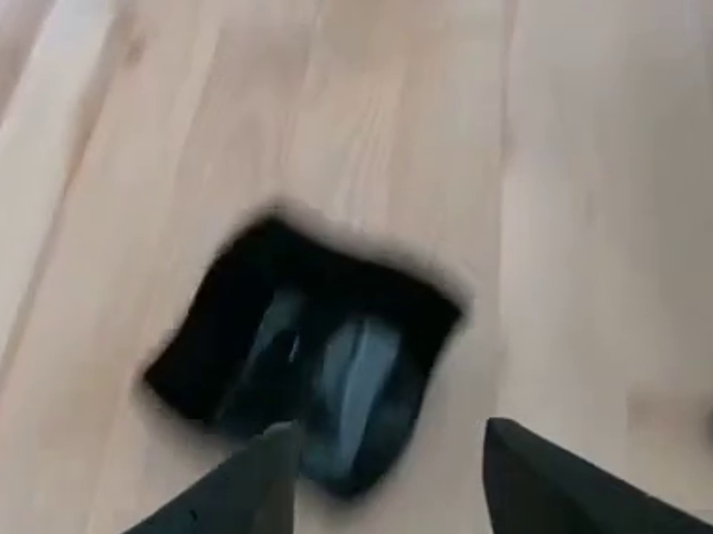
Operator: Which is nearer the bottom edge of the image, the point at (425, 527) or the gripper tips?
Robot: The point at (425, 527).
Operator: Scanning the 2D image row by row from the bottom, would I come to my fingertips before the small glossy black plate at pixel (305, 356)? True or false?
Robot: True.
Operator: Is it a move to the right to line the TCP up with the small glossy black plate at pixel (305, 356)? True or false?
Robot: False.
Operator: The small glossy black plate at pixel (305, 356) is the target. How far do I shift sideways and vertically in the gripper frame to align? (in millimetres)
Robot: Left 16 mm, down 21 mm.
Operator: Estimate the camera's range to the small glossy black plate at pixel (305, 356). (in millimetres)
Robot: 202 mm.
